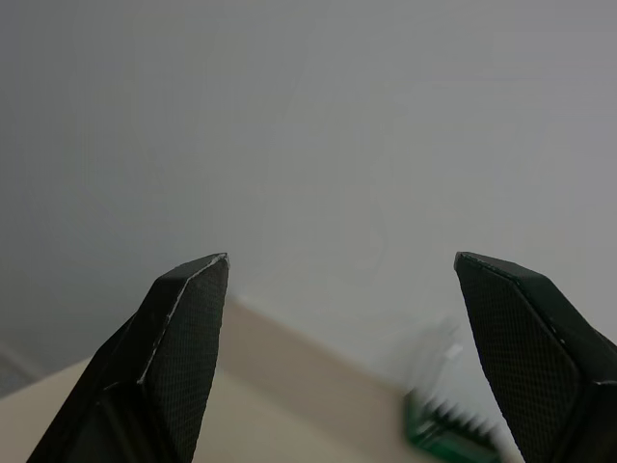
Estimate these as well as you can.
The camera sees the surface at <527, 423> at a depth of 6.9 cm.
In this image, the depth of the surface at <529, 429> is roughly 6.9 cm.
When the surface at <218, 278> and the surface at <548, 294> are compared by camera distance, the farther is the surface at <218, 278>.
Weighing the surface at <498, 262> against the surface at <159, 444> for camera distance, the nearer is the surface at <159, 444>.
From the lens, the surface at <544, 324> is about 6.5 cm away.
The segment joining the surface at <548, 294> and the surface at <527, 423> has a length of 2.4 cm.
